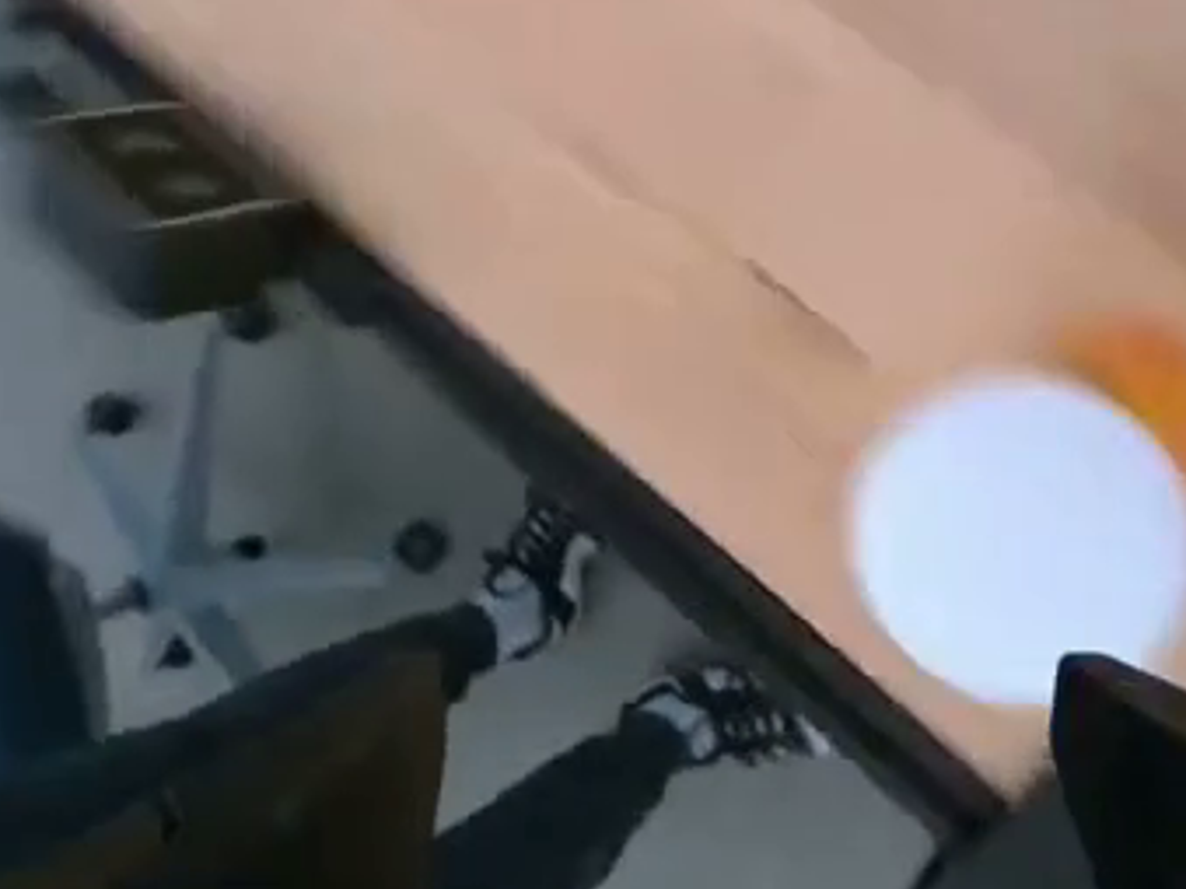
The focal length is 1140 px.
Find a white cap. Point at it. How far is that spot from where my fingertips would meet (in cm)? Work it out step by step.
Where the fingertips would meet: pixel (763, 693), depth ≈ 10.9 cm
White cap: pixel (1026, 533), depth ≈ 14.5 cm
Forward = object depth - fingertip depth = 14.5 - 10.9 = 3.6 cm
Right of the fingertips ≈ 3.7 cm
Down from the fingertips ≈ -1.4 cm
Straight-line distance = √(forward² + right² + down²) = √(3.6² + 3.7² + (-1.4)²) = 5.3 cm
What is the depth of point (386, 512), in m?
1.469
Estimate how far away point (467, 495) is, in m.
1.384
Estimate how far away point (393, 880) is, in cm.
9.0
